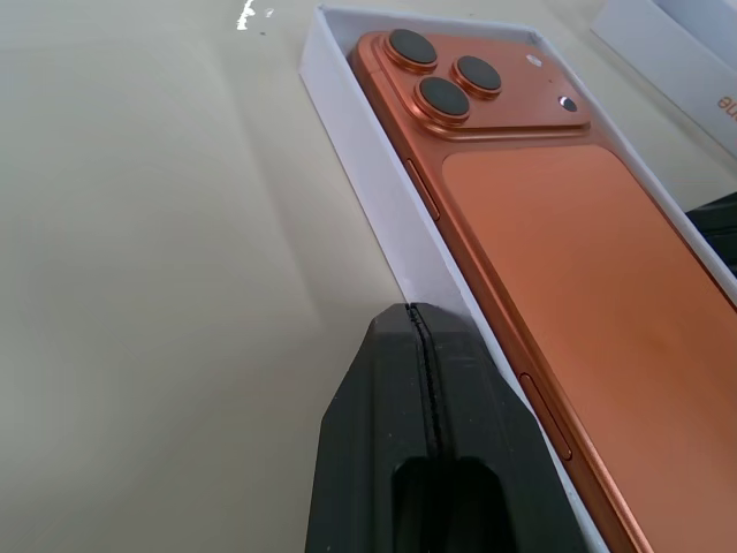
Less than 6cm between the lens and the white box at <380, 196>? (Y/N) N
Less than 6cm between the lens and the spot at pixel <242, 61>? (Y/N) N
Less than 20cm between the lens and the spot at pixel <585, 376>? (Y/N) Y
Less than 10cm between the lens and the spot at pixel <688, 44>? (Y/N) N
